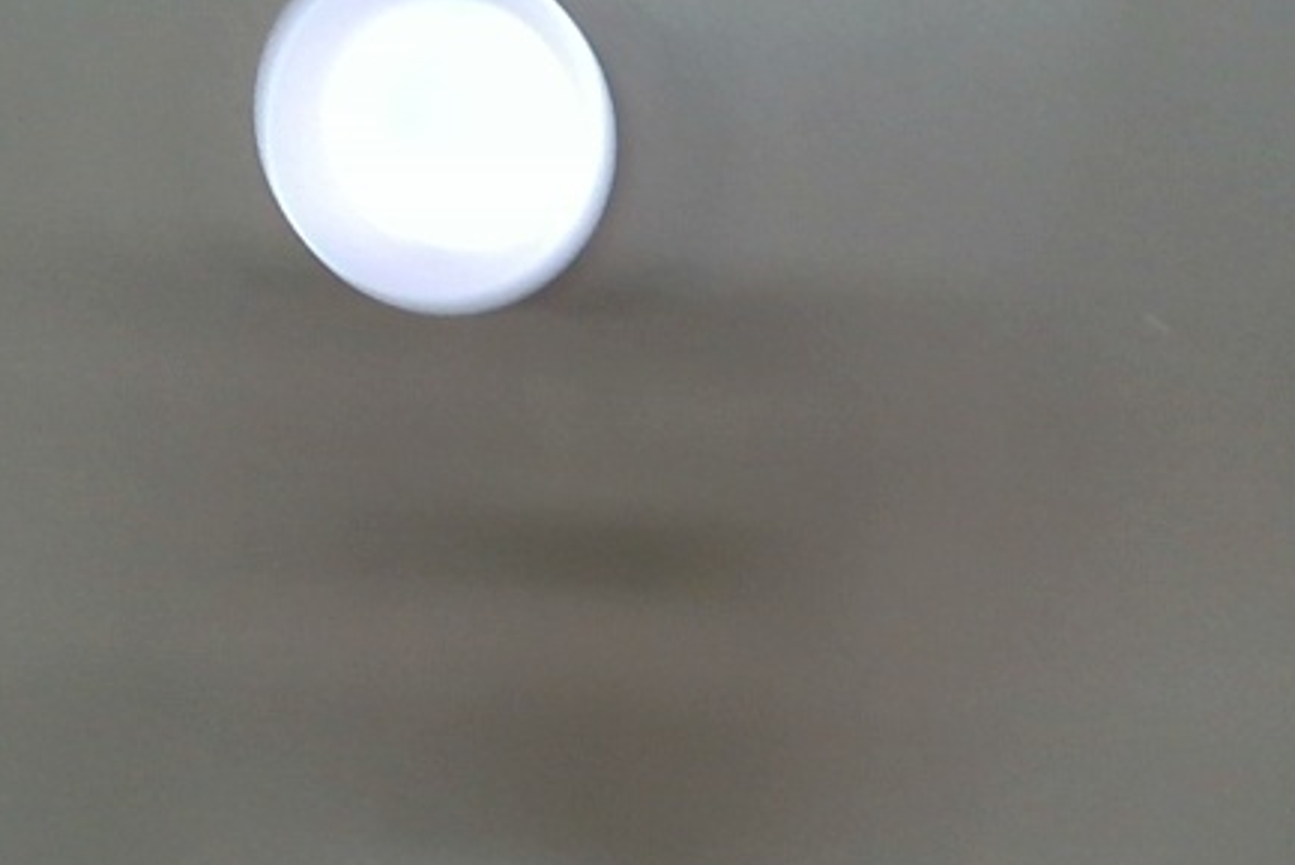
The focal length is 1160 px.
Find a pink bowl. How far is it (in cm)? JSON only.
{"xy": [435, 127], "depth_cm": 43.4}
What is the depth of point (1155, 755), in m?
0.530
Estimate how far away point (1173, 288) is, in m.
0.454
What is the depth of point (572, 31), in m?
0.401
